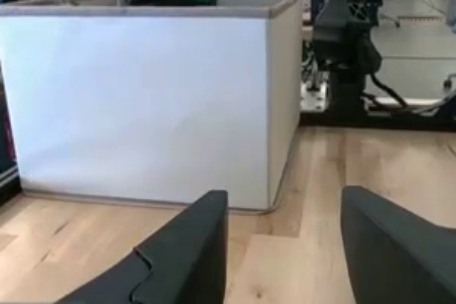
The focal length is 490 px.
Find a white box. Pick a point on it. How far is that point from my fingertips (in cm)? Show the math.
Where the fingertips would meet: at (287, 209), depth ≈ 11.0 cm
White box: at (152, 88), depth ≈ 48.3 cm
Ahead = object depth - fingertip depth = 48.3 - 11.0 = 37.3 cm
Right of the fingertips ≈ -9.8 cm
Down from the fingertips ≈ -5.2 cm
Total distance = √(ahead² + right² + down²) = √(37.3² + (-9.8)² + (-5.2)²) = 38.9 cm
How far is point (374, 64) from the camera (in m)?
0.729
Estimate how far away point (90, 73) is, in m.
0.490
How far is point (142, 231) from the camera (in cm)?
48.3
